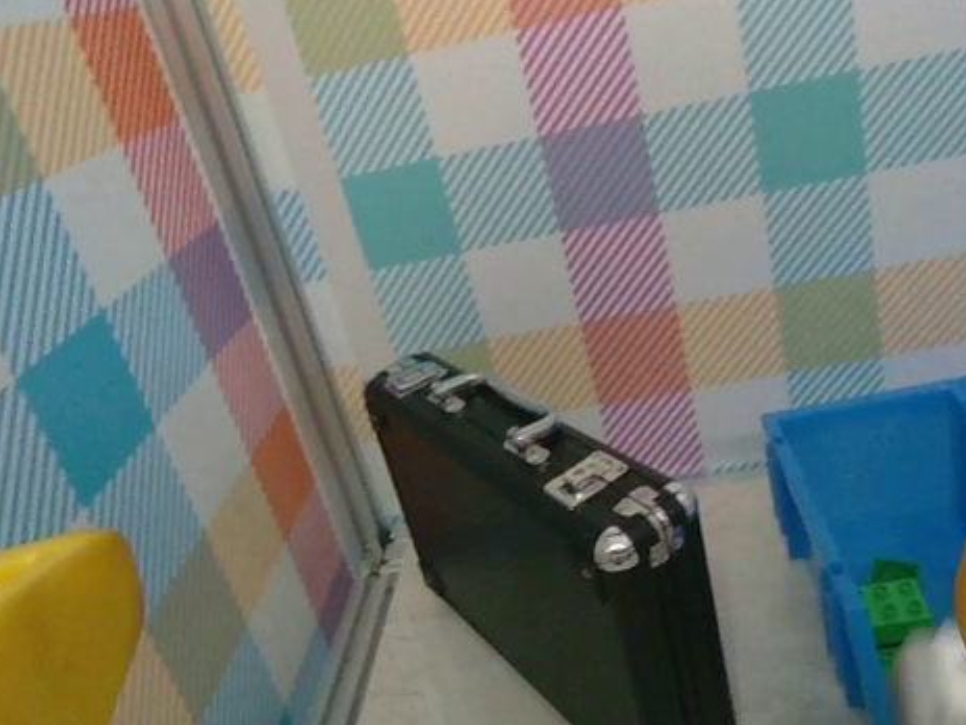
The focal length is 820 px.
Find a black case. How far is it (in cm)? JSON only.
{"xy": [552, 576], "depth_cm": 45.0}
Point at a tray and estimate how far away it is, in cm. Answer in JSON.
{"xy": [887, 471], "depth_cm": 63.4}
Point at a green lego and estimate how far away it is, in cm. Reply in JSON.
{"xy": [902, 601], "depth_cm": 52.6}
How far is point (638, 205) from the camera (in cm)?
70.1
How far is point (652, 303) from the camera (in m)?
0.732
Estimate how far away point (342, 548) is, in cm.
79.3
